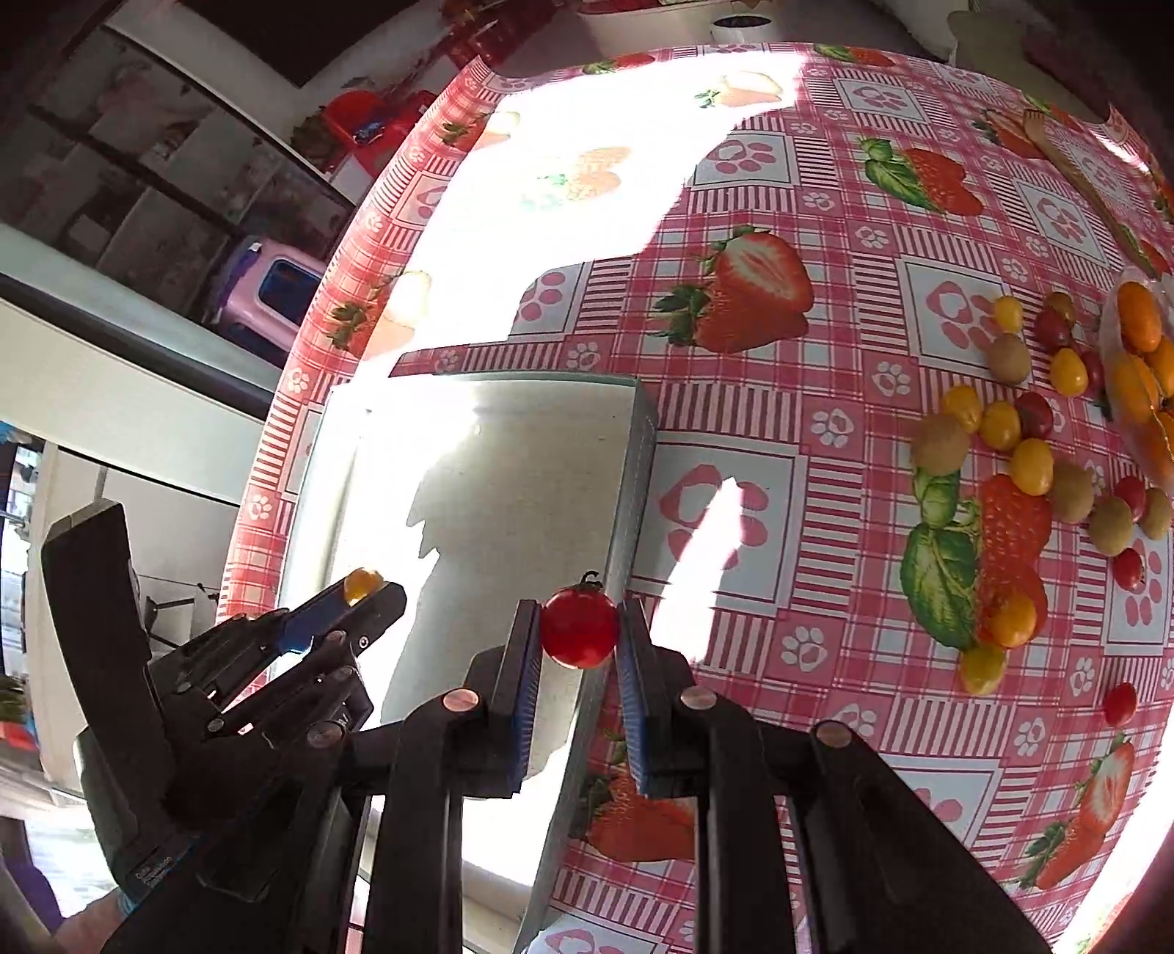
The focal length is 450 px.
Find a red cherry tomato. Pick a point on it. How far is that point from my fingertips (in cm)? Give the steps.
Where the fingertips would meet: at (579, 625), depth ~ 12.9 cm
Red cherry tomato: at (580, 625), depth ~ 11.2 cm
Ahead = object depth - fingertip depth = 11.2 - 12.9 = -1.7 cm
Right of the fingertips ~ 0.0 cm
Down from the fingertips ~ -0.5 cm
Straight-line distance = sqrt(ahead**2 + right**2 + down**2) = sqrt((-1.7)**2 + 0.0**2 + (-0.5)**2) = 1.8 cm
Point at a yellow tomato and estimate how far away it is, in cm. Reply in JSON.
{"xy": [363, 583], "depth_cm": 19.7}
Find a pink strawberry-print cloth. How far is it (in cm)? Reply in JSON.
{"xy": [770, 307], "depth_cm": 19.3}
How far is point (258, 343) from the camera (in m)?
1.083
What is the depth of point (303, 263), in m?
1.128
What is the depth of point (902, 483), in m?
0.153
